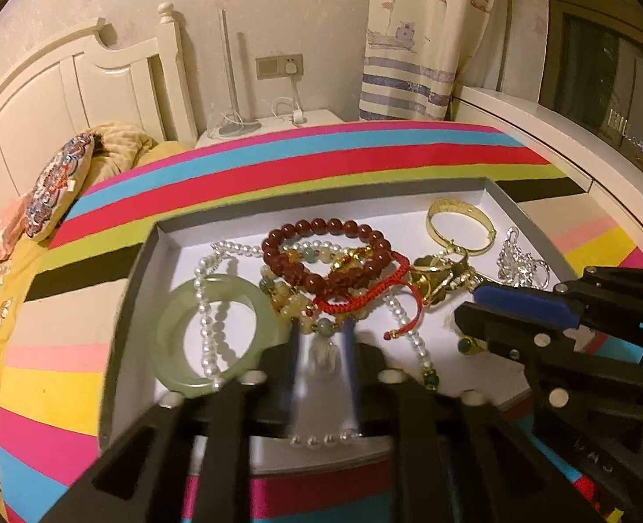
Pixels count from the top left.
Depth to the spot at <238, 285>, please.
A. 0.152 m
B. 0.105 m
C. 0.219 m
A
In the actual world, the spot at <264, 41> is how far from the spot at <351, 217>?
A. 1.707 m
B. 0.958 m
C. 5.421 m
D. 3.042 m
B
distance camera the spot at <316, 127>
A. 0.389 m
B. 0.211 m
A
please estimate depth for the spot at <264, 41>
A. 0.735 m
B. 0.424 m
A
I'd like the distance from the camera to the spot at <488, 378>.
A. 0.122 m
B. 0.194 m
A
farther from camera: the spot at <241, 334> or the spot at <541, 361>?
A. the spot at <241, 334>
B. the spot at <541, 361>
A
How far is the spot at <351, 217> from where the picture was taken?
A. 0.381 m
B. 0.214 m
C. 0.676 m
B
